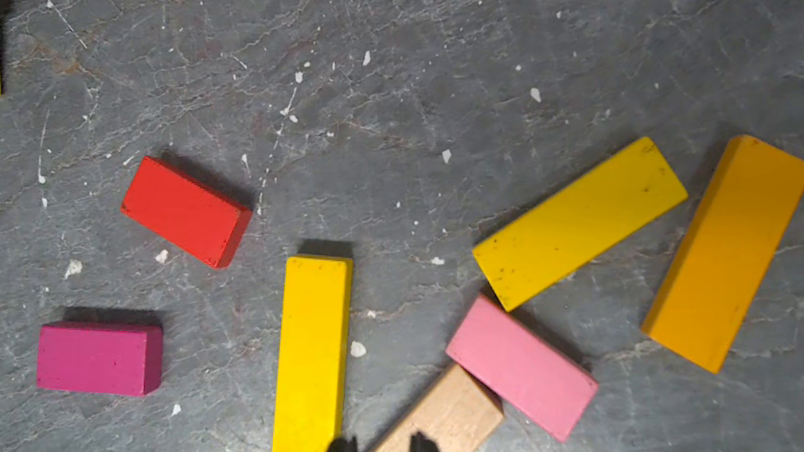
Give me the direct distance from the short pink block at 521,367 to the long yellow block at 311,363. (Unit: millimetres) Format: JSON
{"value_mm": 95}

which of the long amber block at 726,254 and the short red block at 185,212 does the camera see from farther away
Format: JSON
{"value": "short red block"}

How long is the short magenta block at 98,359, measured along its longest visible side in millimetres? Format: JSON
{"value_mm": 63}

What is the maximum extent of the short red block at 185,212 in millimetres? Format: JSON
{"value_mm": 62}

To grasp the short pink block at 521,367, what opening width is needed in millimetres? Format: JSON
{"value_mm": 30}

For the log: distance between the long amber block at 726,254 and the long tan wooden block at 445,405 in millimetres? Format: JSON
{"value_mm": 135}

